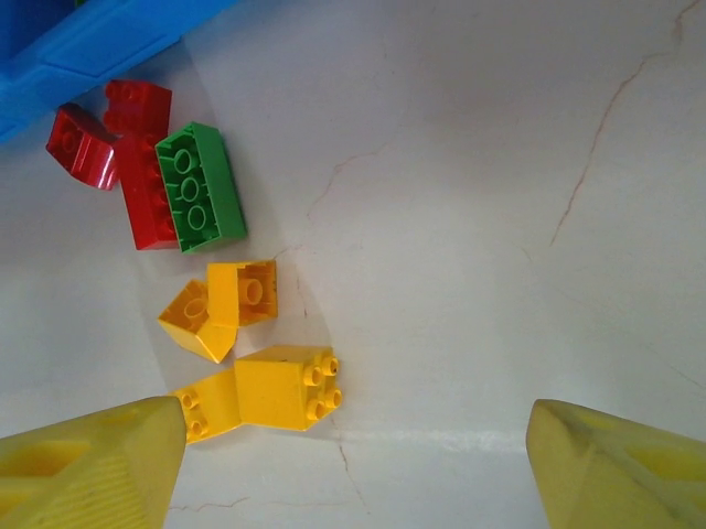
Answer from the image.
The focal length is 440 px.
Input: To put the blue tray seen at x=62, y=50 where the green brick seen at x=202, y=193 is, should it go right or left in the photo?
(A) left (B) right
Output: B
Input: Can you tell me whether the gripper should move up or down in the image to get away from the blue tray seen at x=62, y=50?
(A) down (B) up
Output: A
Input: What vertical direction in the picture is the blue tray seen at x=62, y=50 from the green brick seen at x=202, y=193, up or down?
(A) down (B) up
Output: B
